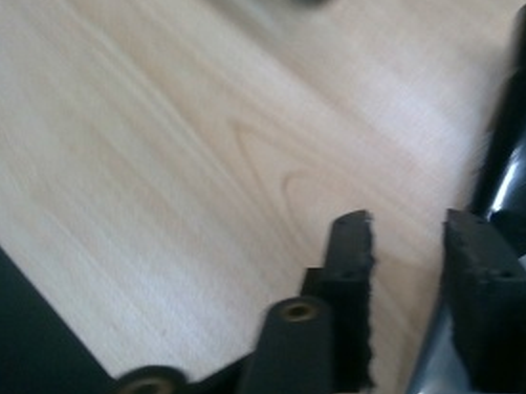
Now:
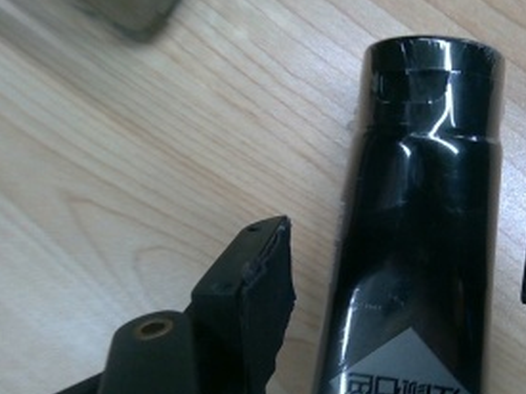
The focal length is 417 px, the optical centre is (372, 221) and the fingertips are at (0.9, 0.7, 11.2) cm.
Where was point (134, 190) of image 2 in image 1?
[290, 124]
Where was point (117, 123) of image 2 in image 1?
[286, 66]
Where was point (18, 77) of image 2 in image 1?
[211, 26]
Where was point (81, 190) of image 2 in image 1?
[246, 121]
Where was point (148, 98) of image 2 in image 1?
[312, 48]
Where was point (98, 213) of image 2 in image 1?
[258, 141]
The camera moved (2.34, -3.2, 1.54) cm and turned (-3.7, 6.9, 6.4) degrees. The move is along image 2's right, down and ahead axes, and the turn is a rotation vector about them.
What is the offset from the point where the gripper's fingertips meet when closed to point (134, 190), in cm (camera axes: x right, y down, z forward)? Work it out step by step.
Match in image 1: (290, 124)
Lens distortion: small
Corrected for the turn = (290, 124) rotated by (3.7, -6.9, -6.4) degrees = (222, 105)
Parallax in x = 222 − 134 = 88 px
Pixels from centre = 222 − 372 = -150 px
Depth = (focal length × move right − pixels from centre × move ahead) / parallax = (417 × 2.34 − (-150) × 1.54) / 88 = (975.78 − (-231)) / 88 = 1206.78 / 88 = 13.7 cm
Right of the camera = (x − centre x) × depth / focal length = (134 − 372) × 13.7 / 417 = -7.8 cm
Down from the camera = (y − centre y) × depth / focal length = (190 − 221) × 13.7 / 417 = -1.0 cm
Offset = (right, down, depth) − fingertips = (-7.8, -1.0, 13.7) − (0.9, 0.7, 11.2) = (-8.7, -1.7, 2.5) cm
Between the fingers? no
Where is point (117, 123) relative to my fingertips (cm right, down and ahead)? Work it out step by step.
Match in image 1: (286, 66)
Lens distortion: small
Corrected for the turn = (286, 66) rotated by (3.7, -6.9, -6.4) degrees = (209, 43)
Parallax in x = 209 − 117 = 92 px
Pixels from centre = 209 − 372 = -163 px
Depth = (focal length × move right − pixels from centre × move ahead) / parallax = (417 × 2.34 − (-163) × 1.54) / 92 = (975.78 − (-251.02)) / 92 = 1226.8 / 92 = 13.3 cm
Right of the camera = (x − centre x) × depth / focal length = (117 − 372) × 13.3 / 417 = -8.1 cm
Down from the camera = (y − centre y) × depth / focal length = (123 − 221) × 13.3 / 417 = -3.1 cm
Offset = (right, down, depth) − fingertips = (-8.1, -3.1, 13.3) − (0.9, 0.7, 11.2) = (-9.0, -3.8, 2.1) cm
Between the fingers? no
